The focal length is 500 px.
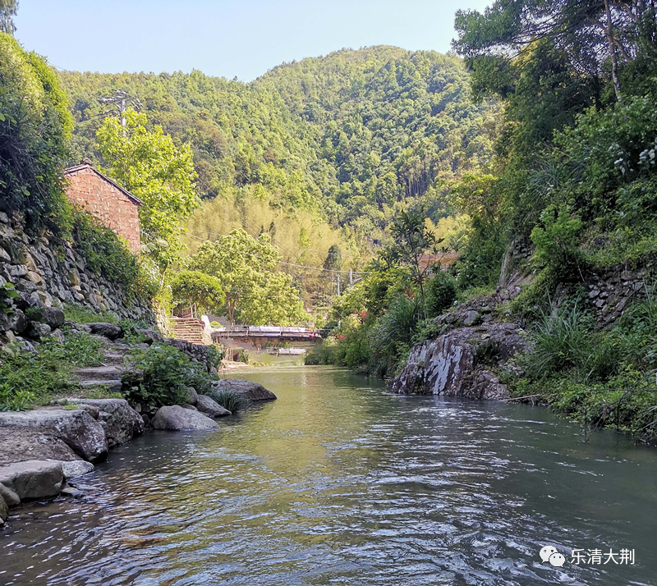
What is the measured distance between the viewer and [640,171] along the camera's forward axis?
876 centimetres

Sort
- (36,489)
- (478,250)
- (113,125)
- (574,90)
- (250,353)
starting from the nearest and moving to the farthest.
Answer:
1. (36,489)
2. (574,90)
3. (478,250)
4. (113,125)
5. (250,353)

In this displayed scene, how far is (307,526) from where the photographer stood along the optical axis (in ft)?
9.82

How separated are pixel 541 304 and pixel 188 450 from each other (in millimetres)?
6772

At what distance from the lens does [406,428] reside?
20.7ft

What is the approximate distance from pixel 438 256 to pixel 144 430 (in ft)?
79.7

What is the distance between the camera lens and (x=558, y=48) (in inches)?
522

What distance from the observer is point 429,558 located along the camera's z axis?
8.28ft

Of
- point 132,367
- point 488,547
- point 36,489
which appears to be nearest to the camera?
point 488,547

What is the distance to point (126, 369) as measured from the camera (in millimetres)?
6602

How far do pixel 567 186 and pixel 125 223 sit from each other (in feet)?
48.4

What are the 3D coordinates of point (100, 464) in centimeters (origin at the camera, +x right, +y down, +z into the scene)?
(-213, 160, 471)

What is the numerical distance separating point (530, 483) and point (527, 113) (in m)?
12.0

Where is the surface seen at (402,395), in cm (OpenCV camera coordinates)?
(153, 211, 1039)

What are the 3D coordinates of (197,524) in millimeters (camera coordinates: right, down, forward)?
(-793, 1404, 3053)

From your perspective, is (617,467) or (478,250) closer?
(617,467)

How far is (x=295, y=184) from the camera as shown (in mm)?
72438

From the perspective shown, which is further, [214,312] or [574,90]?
[214,312]

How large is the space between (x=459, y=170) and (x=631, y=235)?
60565 millimetres

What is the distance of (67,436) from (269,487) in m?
2.06

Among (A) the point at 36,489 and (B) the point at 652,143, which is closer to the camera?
(A) the point at 36,489

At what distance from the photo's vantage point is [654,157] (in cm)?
833

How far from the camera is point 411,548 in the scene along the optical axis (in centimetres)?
264
